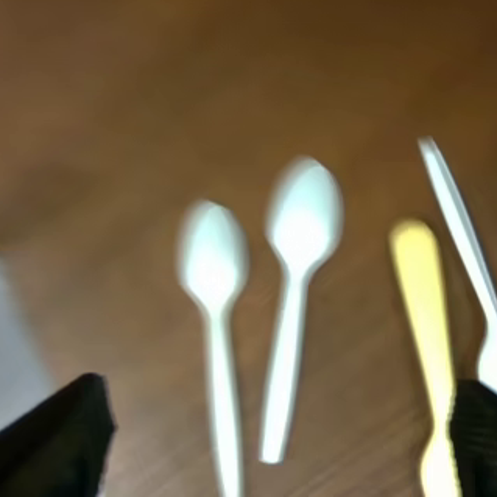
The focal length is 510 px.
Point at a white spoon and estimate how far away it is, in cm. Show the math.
Pixel: (306, 209)
Endpoints: (274, 462), (312, 159)
Size in pixels = √((312 - 274)² + (462 - 159)²) = 305 px
Real size ≈ 16.3 cm
Depth = focal length · real size / size in pixels = 510 · 16.3 / 305 = 27.3 cm
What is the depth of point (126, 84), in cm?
32.1
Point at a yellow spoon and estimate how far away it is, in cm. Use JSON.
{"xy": [413, 240], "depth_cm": 26.2}
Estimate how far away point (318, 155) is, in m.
0.28
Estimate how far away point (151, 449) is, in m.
0.28
